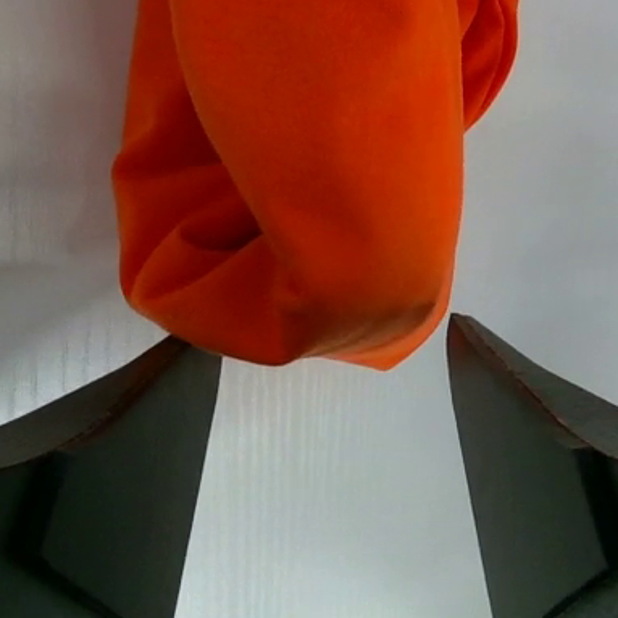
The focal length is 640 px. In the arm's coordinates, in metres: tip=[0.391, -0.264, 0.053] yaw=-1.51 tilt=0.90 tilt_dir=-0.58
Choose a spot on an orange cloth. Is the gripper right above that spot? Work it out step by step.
Orange cloth: pixel (326, 2)
Where the gripper would land: (244, 288)
Error right in the image: about -0.020 m, after correcting for the viewing angle (in raw pixels, the point is right of the landing spot)
Error up in the image: about 0.066 m
Image right, in the arm's axes = (cos(yaw), sin(yaw)) = (cos(-1.51), sin(-1.51)) = (0.061, -0.998)
Image up, in the arm's axes = (-sin(yaw), cos(yaw)) = (0.998, 0.061)
Move = error right * image right + error up * image up = -0.020 * (0.061, -0.998) + 0.066 * (0.998, 0.061) = (0.065, 0.024) m
Target = tip + move = (0.391, -0.264) + (0.065, 0.024) = (0.456, -0.240) m
Length of the move = sqrt(0.065^2 + 0.024^2) = 0.069 m
Lined up (within 0.02 m)? 0.069 >= 0.02, so no
